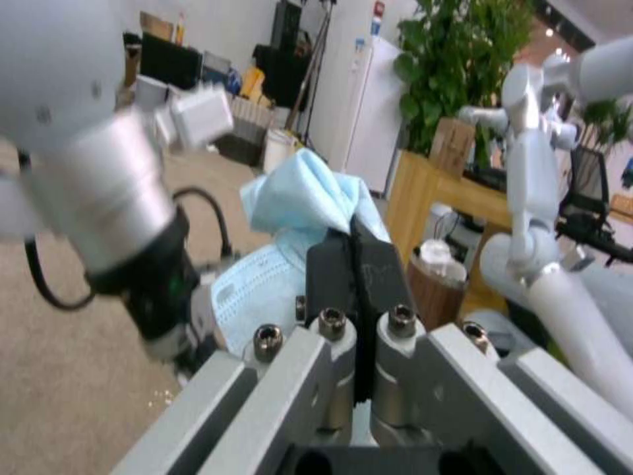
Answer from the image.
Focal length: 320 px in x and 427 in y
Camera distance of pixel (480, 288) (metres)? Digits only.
1.229
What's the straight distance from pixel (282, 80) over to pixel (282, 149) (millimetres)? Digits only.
1603
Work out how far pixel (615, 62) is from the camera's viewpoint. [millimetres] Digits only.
699
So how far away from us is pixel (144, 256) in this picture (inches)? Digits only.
7.8
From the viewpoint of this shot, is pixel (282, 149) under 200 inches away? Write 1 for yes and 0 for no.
1
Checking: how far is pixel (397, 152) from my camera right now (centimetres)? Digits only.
315.0
